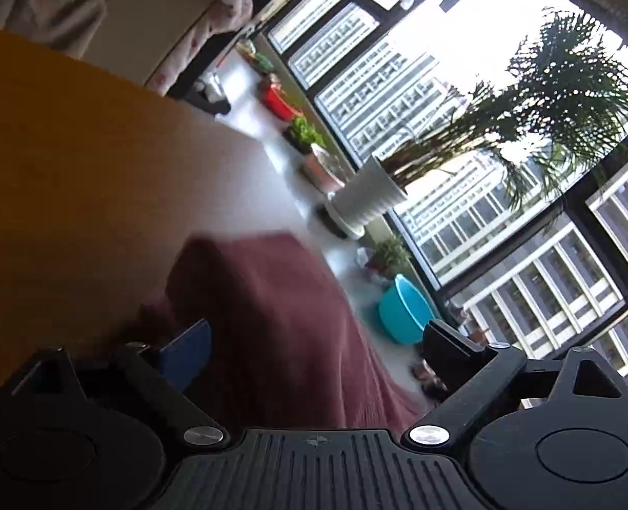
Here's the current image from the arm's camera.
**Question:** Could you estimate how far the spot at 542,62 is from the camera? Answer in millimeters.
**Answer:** 1650

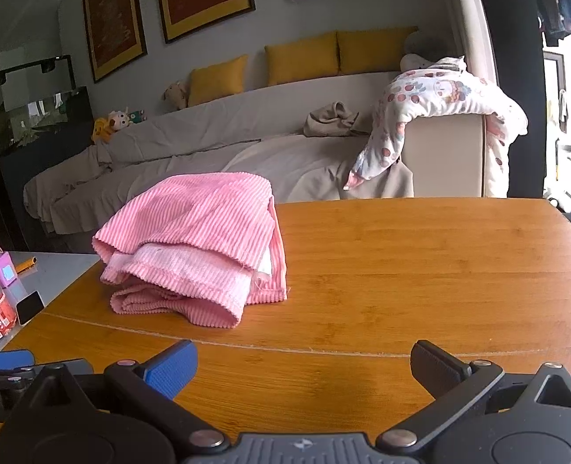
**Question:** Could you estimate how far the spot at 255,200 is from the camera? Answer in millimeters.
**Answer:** 302

